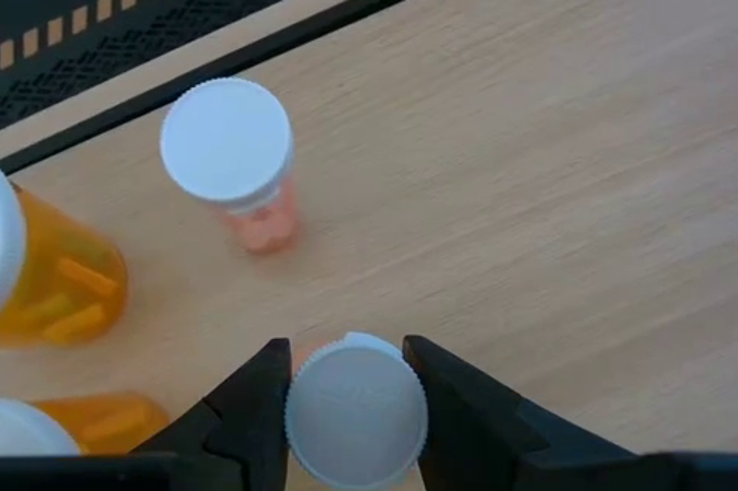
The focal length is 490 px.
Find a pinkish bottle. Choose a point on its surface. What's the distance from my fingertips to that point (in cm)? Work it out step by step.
Where the fingertips would meet: at (345, 361), depth ≈ 11.0 cm
Pinkish bottle: at (226, 128), depth ≈ 9.5 cm
Forward = object depth − fingertip depth = 9.5 − 11.0 = -1.5 cm
Right of the fingertips ≈ -2.4 cm
Down from the fingertips ≈ -4.8 cm
Total distance = √(forward² + right² + down²) = √((-1.5)² + (-2.4)² + (-4.8)²) = 5.6 cm
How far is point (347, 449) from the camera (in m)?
0.082
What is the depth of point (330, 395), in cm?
8.3
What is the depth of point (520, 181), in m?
0.152
